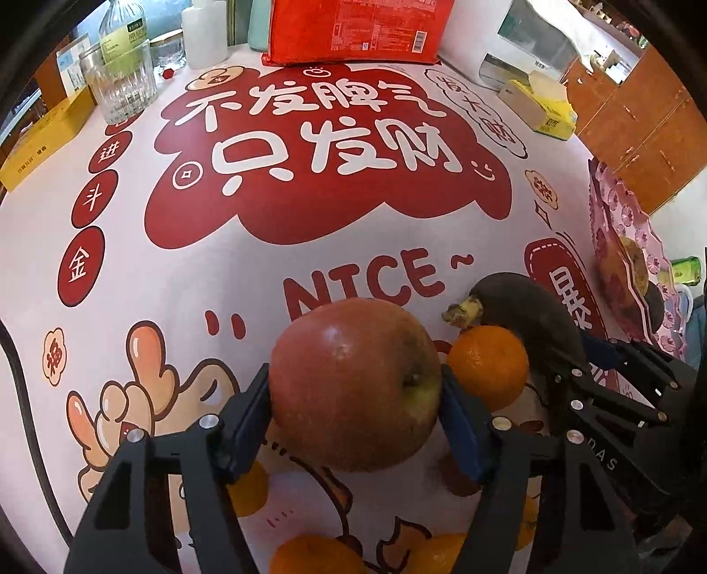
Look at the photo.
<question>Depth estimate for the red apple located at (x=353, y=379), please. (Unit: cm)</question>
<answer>7.4</answer>
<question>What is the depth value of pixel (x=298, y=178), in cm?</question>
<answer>16.7</answer>
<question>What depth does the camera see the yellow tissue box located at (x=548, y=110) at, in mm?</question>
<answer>255</answer>
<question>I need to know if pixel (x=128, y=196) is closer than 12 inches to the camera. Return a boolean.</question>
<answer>True</answer>
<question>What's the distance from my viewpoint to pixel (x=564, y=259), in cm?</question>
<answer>19.6</answer>
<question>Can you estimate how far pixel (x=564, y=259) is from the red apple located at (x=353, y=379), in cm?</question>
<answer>24.2</answer>
